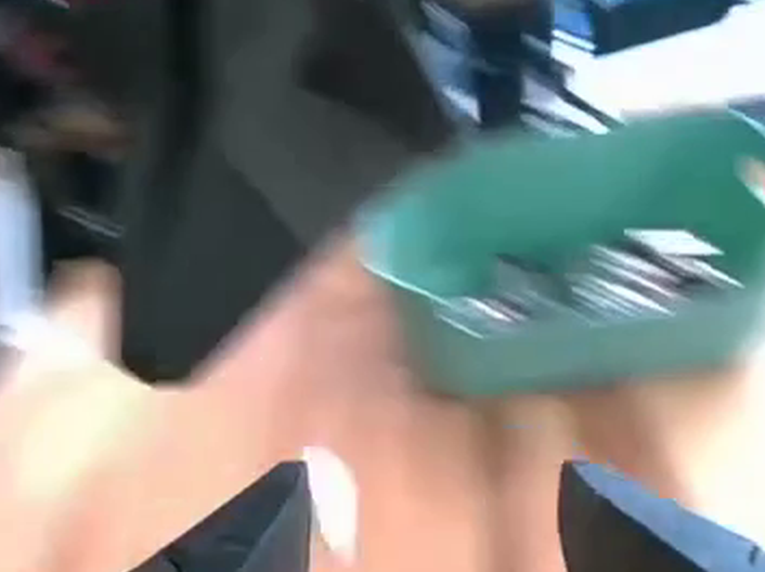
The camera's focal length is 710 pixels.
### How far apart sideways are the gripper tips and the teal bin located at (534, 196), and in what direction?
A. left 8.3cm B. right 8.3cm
B

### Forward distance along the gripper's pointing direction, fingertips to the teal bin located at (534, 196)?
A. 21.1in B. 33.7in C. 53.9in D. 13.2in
D

